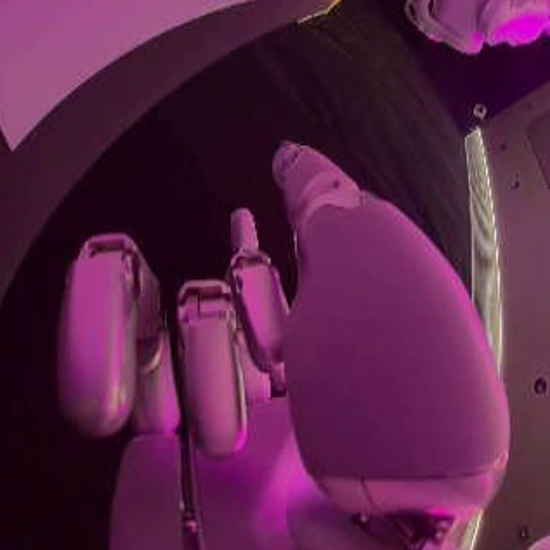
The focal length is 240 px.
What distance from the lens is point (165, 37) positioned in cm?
19.7

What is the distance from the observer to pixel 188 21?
0.671 feet

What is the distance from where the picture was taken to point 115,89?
19.1 cm

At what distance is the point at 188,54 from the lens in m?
0.26

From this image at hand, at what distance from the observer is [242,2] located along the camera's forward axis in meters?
0.25
